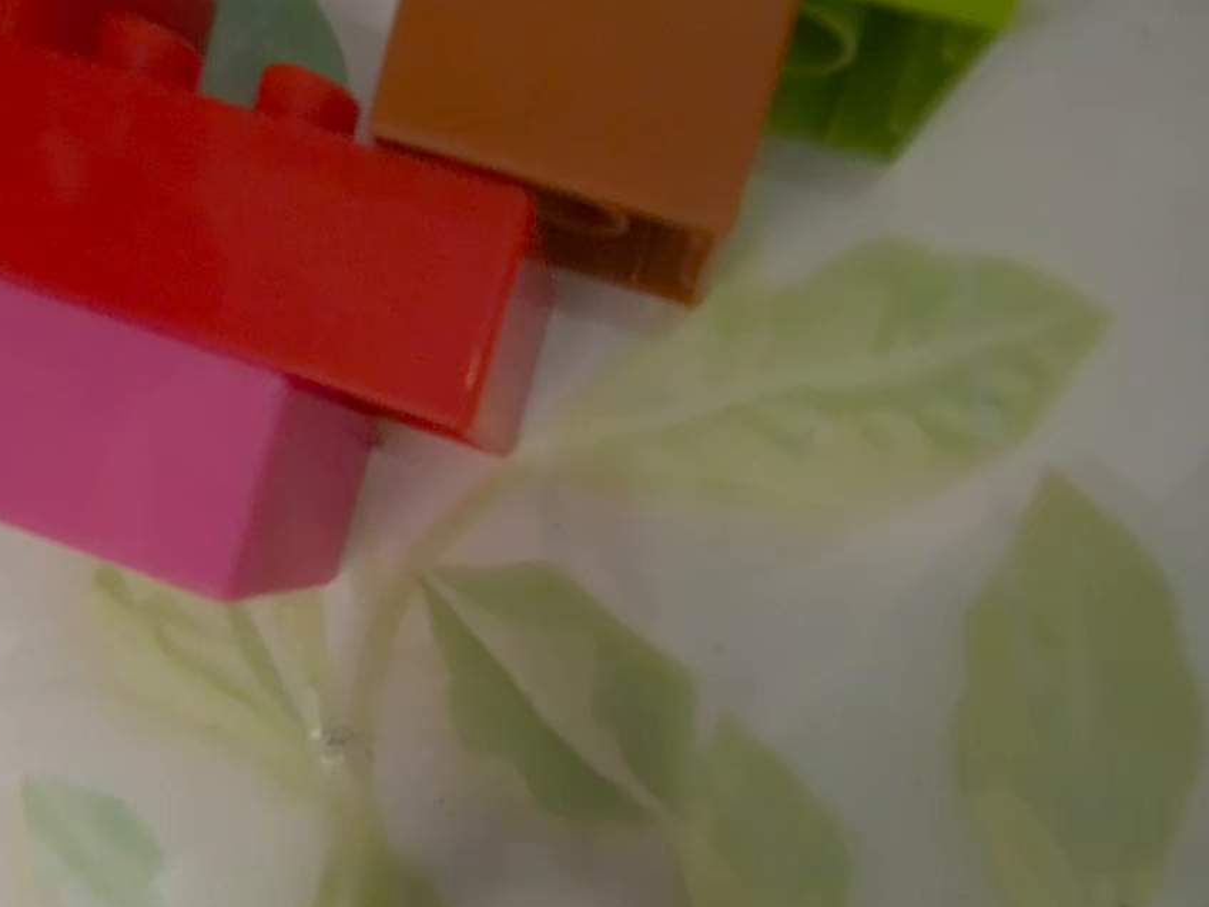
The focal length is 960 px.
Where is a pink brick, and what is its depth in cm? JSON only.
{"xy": [111, 437], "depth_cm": 8.6}
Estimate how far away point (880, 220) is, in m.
0.106
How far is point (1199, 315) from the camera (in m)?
0.103
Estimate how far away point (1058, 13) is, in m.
0.103
